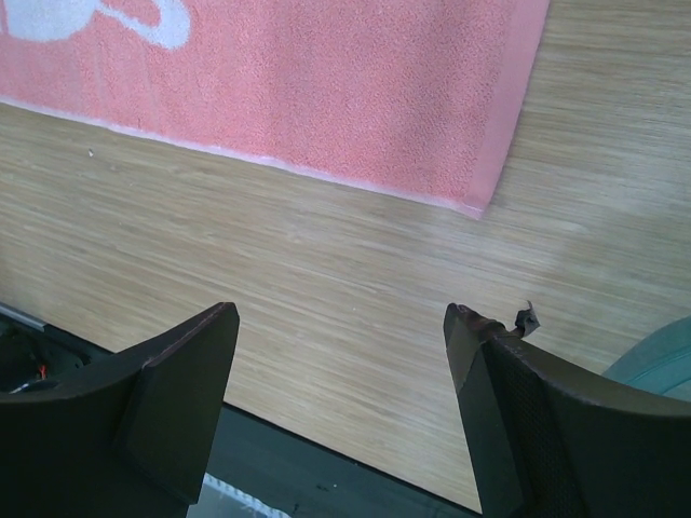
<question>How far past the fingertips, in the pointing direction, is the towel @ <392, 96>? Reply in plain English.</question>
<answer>The forward distance from the fingertips along the approach axis to the towel @ <392, 96> is 13.9 cm.</answer>
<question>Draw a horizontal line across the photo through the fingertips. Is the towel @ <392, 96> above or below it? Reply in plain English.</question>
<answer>The towel @ <392, 96> appears above the fingertips in the photo.</answer>
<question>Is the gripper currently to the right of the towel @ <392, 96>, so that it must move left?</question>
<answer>no</answer>
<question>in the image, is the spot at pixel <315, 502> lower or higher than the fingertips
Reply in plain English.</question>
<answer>In the image, the spot at pixel <315, 502> appears lower than the fingertips.</answer>
